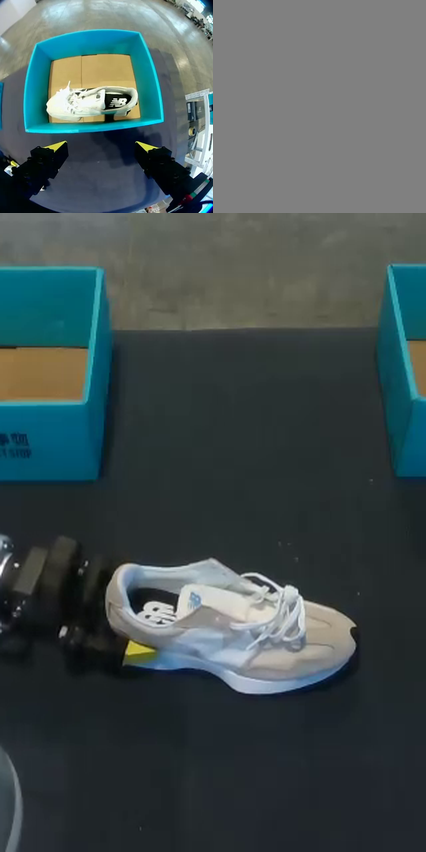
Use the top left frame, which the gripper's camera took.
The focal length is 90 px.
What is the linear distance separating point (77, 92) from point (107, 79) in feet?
0.48

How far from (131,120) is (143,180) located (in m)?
0.33

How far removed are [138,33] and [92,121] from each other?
35.2cm

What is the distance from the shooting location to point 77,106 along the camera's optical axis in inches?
9.15

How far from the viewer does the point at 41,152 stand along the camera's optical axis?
6.1cm

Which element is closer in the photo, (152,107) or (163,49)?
(152,107)

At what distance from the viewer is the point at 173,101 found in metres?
0.36

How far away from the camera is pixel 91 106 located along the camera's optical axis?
22.2cm

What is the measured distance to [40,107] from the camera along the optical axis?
0.27 meters

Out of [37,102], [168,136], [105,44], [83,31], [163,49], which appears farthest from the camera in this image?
[163,49]

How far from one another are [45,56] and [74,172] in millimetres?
491

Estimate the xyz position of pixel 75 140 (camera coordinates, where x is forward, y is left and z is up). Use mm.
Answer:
(315, 115, -127)

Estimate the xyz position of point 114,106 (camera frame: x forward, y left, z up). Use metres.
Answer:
(0.292, -0.026, -0.001)

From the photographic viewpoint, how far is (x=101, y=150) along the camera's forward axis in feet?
1.04

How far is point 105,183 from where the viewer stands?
0.30 m

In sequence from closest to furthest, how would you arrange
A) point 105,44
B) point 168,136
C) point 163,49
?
point 105,44 → point 168,136 → point 163,49

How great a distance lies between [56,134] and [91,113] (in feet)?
0.65

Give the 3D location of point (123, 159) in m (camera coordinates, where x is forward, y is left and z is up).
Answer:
(0.320, -0.071, -0.209)

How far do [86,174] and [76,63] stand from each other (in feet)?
1.51

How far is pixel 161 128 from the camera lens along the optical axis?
0.34m

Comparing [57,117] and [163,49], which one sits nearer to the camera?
[57,117]

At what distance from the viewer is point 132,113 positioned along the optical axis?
33.5cm

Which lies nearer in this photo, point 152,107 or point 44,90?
point 152,107
